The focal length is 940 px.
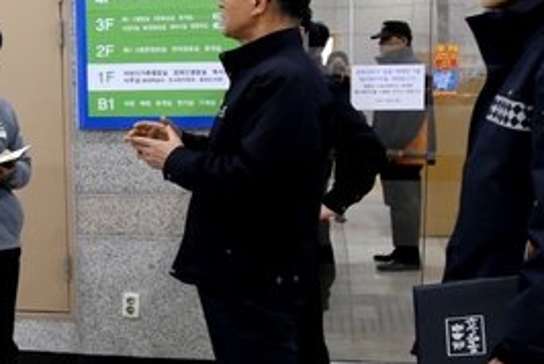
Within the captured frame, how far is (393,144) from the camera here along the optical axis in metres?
4.49

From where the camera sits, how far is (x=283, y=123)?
7.89 feet

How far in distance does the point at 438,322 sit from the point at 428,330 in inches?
1.0

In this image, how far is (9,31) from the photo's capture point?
4.27 meters

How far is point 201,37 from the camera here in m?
4.20

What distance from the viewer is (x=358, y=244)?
4667mm

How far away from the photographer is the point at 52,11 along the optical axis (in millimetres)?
4247

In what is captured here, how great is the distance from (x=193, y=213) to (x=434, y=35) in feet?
7.31

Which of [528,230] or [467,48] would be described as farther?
[467,48]

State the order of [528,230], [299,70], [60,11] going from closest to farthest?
[528,230], [299,70], [60,11]

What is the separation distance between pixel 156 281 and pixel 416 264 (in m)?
1.27

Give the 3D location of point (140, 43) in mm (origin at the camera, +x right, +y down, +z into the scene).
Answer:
(-596, -621, 4222)

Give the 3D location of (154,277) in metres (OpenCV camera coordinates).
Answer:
(-0.55, 0.44, 4.33)

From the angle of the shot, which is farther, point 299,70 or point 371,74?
point 371,74

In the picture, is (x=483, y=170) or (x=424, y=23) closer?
(x=483, y=170)

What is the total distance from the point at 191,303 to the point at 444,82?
1.54 m

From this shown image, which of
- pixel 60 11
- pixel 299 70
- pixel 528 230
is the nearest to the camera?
pixel 528 230

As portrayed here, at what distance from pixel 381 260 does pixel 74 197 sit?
4.98 ft

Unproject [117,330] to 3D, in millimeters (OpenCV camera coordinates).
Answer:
(-733, 706, 4380)

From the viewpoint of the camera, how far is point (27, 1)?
4.25 m

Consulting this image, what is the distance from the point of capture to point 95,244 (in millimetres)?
4341

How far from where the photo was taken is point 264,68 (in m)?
2.47

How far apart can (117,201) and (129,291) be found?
0.43m
